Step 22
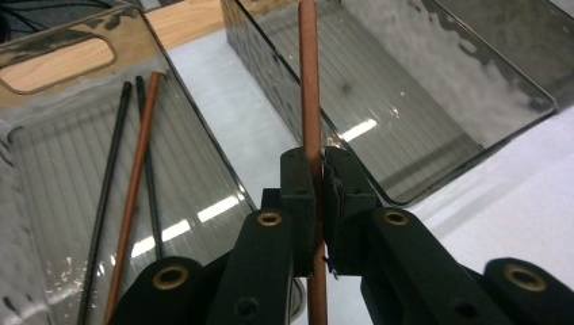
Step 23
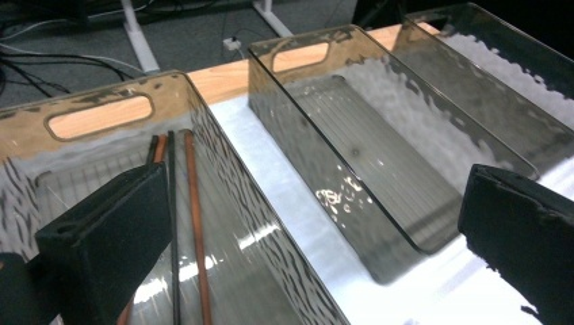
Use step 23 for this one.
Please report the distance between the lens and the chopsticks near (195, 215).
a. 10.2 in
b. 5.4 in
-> a. 10.2 in
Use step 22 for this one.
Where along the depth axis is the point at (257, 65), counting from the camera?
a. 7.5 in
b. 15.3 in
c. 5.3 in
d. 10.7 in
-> d. 10.7 in
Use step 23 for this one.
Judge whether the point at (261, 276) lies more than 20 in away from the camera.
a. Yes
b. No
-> b. No
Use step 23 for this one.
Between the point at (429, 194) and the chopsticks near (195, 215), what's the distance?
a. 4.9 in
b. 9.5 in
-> b. 9.5 in
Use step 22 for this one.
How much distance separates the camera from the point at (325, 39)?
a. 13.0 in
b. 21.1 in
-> a. 13.0 in
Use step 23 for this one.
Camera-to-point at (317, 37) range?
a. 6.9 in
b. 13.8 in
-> b. 13.8 in
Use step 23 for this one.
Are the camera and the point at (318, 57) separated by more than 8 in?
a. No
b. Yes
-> b. Yes
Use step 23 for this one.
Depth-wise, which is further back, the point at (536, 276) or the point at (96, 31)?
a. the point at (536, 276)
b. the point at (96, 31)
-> b. the point at (96, 31)
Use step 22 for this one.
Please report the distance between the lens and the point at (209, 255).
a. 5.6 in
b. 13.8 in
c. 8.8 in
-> c. 8.8 in
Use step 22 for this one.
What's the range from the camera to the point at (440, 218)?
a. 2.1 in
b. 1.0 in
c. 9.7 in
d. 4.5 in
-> c. 9.7 in
